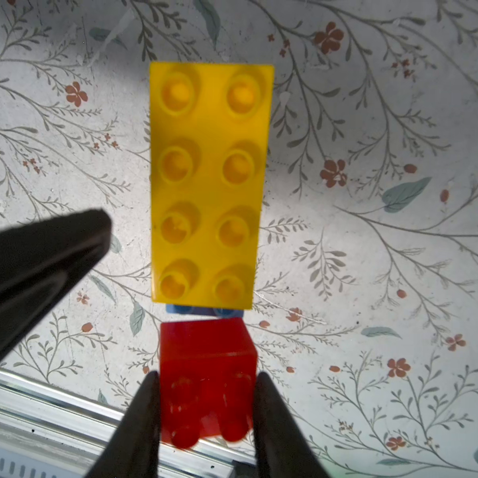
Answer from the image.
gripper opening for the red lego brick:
3.0 cm
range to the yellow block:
7.5 cm
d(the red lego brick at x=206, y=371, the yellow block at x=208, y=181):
5.5 cm
